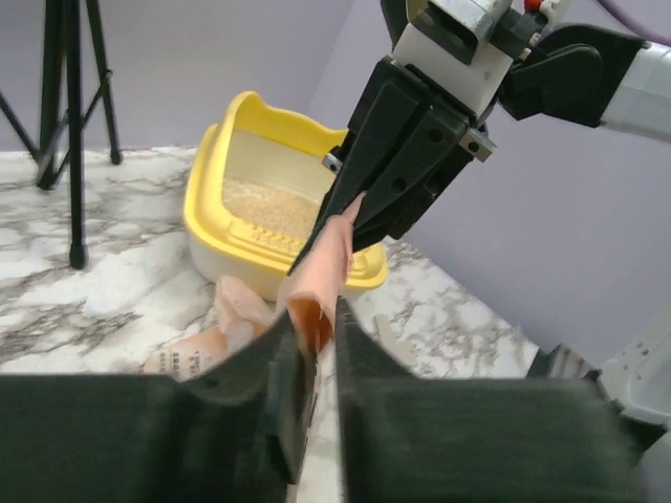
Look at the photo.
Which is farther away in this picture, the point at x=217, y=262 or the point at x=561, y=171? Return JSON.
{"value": "point at x=561, y=171"}
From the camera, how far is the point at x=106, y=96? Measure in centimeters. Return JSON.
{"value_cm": 52.7}
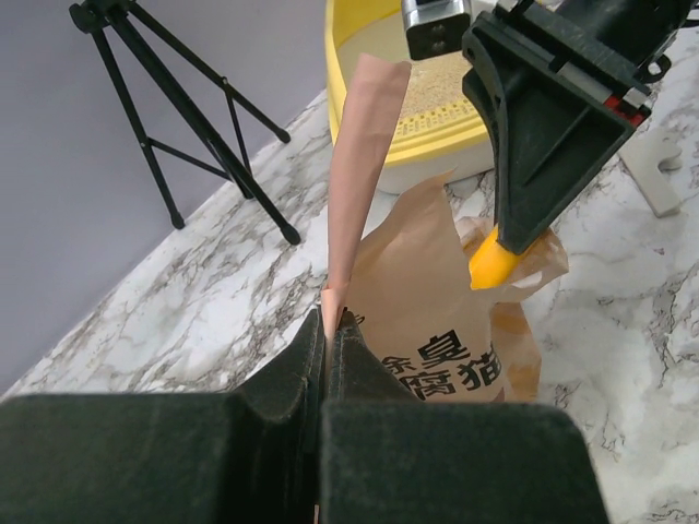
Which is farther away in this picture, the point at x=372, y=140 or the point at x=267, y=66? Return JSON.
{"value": "point at x=267, y=66"}
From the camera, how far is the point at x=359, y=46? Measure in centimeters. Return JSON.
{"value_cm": 67.8}
